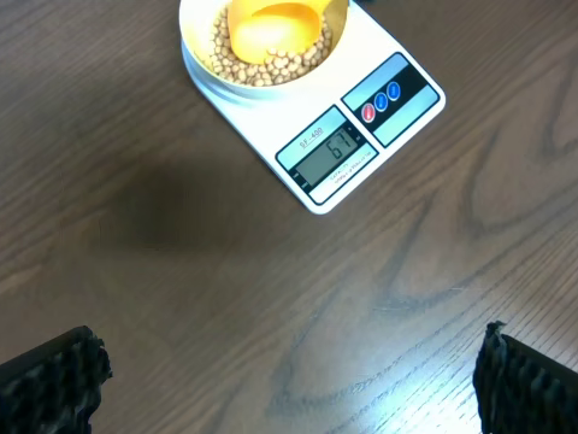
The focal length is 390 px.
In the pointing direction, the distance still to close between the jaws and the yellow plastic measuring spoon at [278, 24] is 27.1 centimeters.
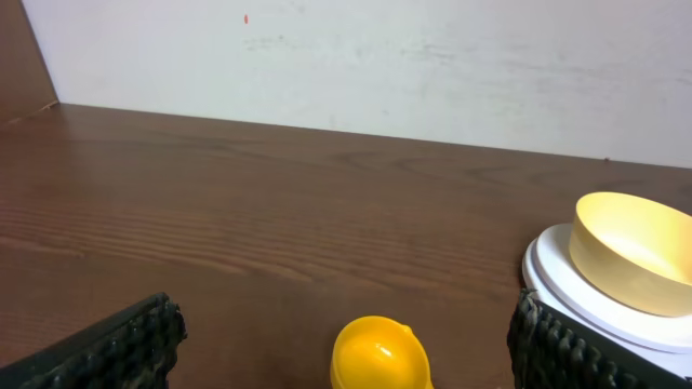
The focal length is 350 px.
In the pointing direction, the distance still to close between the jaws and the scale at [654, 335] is 11.6 centimeters.
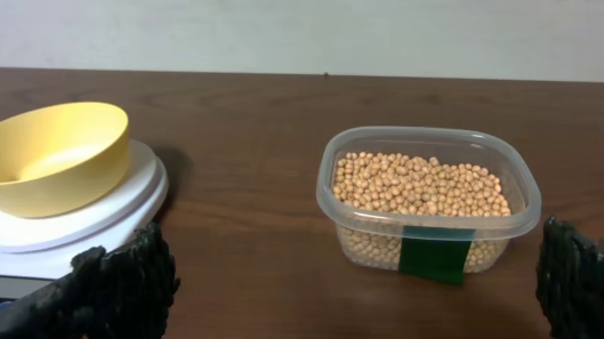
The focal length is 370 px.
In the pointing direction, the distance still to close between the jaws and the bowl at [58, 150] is 22.5 centimeters.
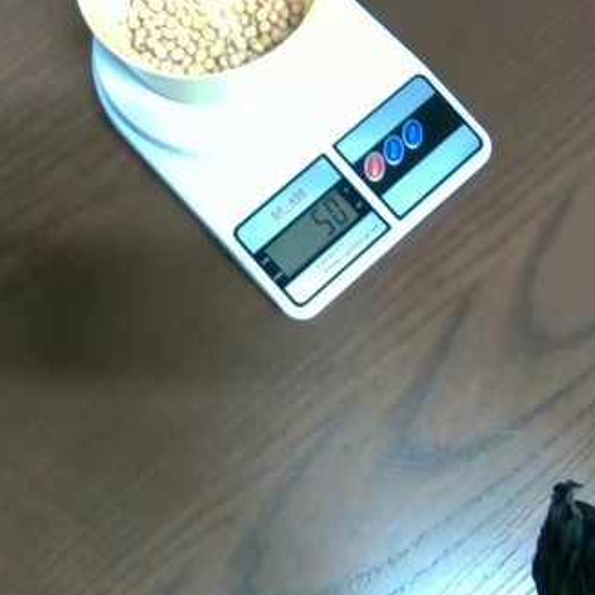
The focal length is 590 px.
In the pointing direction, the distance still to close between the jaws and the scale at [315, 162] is 25.6 centimeters.
